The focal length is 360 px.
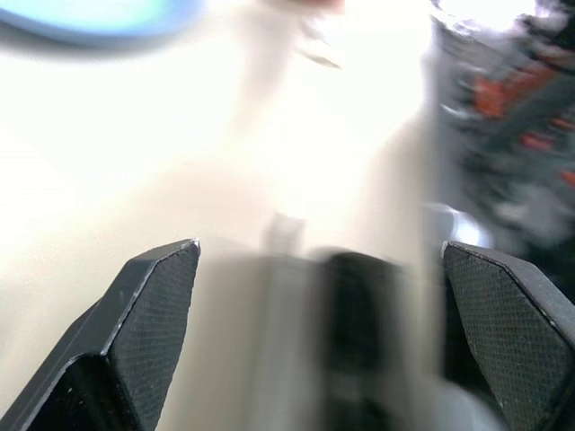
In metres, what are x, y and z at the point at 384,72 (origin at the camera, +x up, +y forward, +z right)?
(0.154, 0.377, 0.104)

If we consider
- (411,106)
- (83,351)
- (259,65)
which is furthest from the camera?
(411,106)

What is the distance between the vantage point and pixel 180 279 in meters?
0.089

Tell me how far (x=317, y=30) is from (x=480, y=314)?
34.8cm

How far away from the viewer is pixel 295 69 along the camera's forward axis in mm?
318

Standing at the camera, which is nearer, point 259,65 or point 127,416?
point 127,416

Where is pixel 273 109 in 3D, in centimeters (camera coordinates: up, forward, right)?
(8.5, 28.3, -1.1)

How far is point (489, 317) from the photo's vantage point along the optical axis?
8.0cm

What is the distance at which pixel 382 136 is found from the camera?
0.326 metres

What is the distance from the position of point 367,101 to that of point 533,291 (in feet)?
0.984

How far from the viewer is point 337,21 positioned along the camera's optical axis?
1.255 feet

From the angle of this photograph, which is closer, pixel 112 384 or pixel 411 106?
pixel 112 384

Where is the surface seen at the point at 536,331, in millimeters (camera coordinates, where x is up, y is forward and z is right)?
(-21, 64, 46)

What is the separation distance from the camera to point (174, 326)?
0.273 ft

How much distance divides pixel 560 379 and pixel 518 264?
0.97 inches

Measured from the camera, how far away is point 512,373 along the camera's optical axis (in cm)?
7.1

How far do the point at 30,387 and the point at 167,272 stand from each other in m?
0.032

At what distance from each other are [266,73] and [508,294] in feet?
0.899

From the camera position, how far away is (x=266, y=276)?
0.687 feet

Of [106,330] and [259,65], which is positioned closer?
[106,330]

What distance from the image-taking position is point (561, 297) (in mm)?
67

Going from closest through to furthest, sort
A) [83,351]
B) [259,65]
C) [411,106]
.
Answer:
[83,351] < [259,65] < [411,106]
